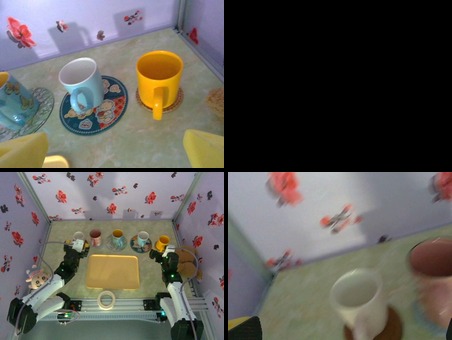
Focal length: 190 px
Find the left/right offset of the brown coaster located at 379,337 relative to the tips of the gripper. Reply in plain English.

The side-to-side move that centers the gripper on the brown coaster located at 379,337 is 2 inches right.

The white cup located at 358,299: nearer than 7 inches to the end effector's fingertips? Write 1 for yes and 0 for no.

0

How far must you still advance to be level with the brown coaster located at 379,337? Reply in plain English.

The axial distance from the jaws to the brown coaster located at 379,337 is 6 inches.

